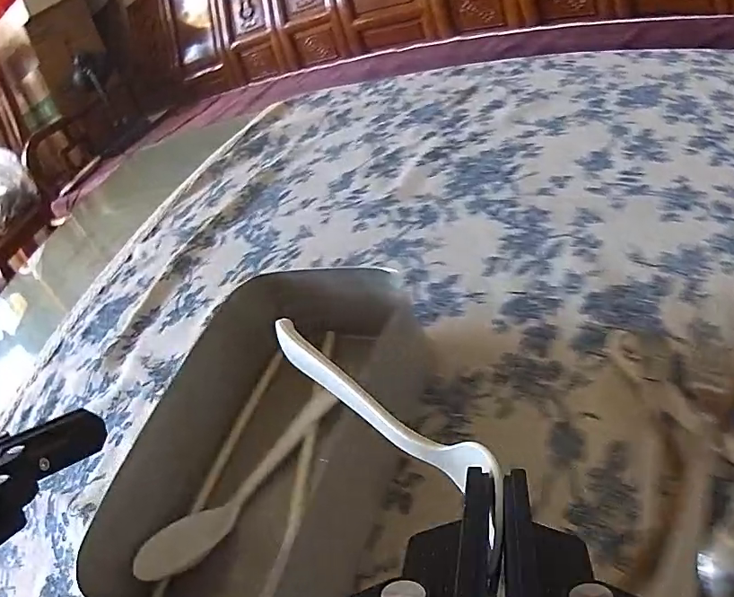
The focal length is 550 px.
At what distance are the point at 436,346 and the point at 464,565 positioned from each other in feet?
0.746

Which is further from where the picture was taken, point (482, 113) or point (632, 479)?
point (482, 113)

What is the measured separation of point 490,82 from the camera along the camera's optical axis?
598mm

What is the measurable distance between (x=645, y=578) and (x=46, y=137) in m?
1.982

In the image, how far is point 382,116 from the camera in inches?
24.41

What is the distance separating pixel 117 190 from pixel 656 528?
3.024ft

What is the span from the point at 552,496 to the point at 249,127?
71.7 centimetres

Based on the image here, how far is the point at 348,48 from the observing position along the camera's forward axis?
143.0 centimetres

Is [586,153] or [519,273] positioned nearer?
[519,273]

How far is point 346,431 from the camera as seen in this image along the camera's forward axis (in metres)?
0.221

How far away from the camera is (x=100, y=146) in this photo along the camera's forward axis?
5.727ft

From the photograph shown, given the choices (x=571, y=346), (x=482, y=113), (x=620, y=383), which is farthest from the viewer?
(x=482, y=113)

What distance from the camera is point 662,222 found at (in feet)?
1.033

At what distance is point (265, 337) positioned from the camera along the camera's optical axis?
0.345m

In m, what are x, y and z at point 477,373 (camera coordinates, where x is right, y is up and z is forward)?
(0.057, -0.039, 0.282)

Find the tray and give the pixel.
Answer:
[359, 365]

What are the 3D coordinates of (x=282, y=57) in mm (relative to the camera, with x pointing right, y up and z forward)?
(-283, 716, 1545)

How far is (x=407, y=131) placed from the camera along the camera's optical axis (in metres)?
0.558
